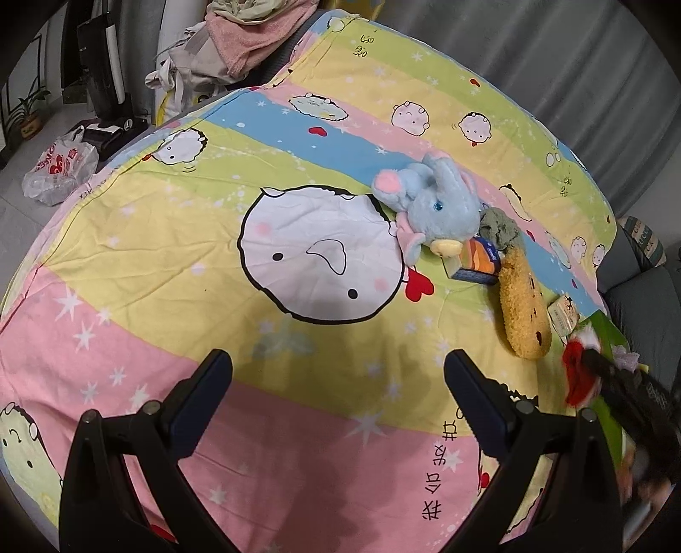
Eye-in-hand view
the spot at (314, 263) camera range - 199 millimetres
the spot at (310, 140) depth from viewpoint - 296 millimetres
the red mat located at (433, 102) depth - red mat not visible
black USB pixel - black USB not found
estimated 3D distance, the spot at (183, 365) to the bed sheet located at (298, 447) - 82 millimetres
